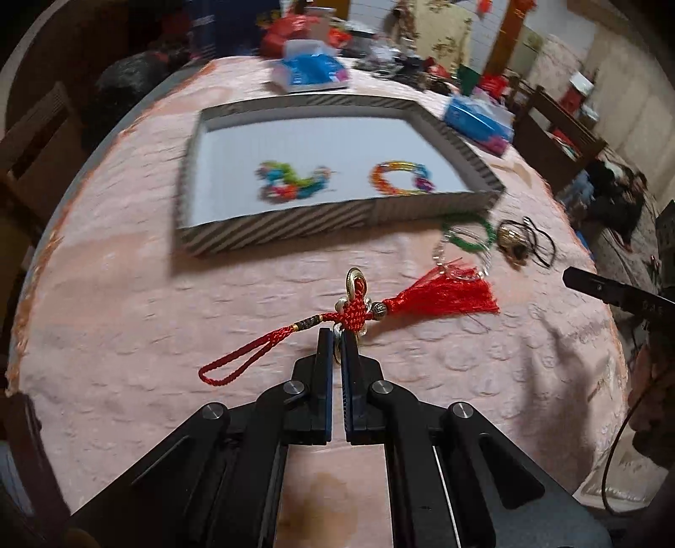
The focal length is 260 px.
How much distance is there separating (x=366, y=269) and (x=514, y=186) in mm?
313

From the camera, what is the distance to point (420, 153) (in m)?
0.30

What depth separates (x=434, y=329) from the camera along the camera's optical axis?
18.5 cm

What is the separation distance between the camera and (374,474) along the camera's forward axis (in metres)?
0.13

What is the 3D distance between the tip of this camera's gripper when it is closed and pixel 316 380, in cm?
4.7

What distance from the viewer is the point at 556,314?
20.8 cm

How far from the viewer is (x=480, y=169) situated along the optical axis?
0.27 metres

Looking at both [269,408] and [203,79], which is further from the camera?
[203,79]

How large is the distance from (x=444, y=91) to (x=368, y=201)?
23.74 inches

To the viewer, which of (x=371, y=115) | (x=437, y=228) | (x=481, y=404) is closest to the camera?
(x=481, y=404)

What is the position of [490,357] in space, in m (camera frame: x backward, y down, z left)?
(-0.177, 0.066, -0.127)

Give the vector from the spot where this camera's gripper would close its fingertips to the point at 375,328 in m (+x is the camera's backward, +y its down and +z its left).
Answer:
(-0.050, 0.002, -0.030)

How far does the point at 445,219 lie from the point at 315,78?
36.0 centimetres

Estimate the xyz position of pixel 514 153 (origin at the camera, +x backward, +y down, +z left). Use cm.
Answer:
(-39.7, -25.4, -37.0)

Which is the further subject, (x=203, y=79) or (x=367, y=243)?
(x=203, y=79)

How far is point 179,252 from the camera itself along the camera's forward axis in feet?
0.62

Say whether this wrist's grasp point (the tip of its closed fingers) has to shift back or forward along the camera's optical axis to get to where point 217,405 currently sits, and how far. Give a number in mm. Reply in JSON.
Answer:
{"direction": "back", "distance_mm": 64}

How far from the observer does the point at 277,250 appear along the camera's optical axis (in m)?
0.20

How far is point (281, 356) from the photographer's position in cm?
16.2

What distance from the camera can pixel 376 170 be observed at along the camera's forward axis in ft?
0.89

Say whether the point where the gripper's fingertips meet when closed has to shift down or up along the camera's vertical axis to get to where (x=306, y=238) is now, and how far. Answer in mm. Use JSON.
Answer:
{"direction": "up", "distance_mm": 66}

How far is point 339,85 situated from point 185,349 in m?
0.50

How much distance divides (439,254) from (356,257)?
7.9 cm

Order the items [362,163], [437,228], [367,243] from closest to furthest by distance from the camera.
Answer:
[367,243] < [437,228] < [362,163]

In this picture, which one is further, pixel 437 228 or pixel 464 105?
pixel 464 105

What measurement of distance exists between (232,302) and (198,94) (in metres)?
0.46

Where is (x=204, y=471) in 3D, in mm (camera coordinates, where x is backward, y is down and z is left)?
(-46, 49, 33)
